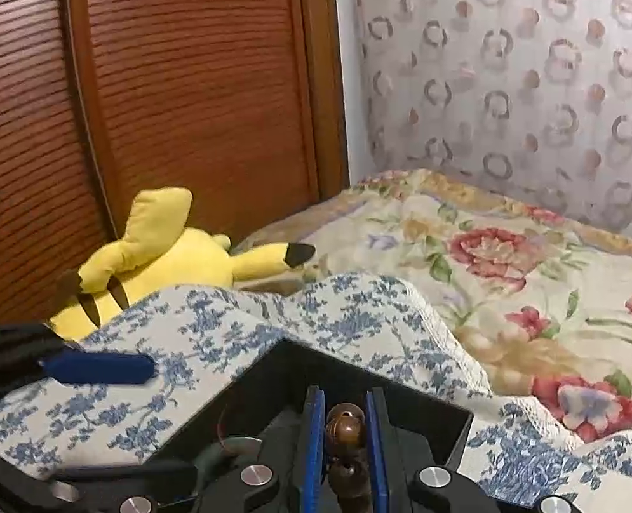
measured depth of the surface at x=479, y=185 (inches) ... 76
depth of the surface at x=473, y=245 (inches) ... 39
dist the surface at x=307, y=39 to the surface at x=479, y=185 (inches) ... 49
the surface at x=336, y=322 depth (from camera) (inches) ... 27
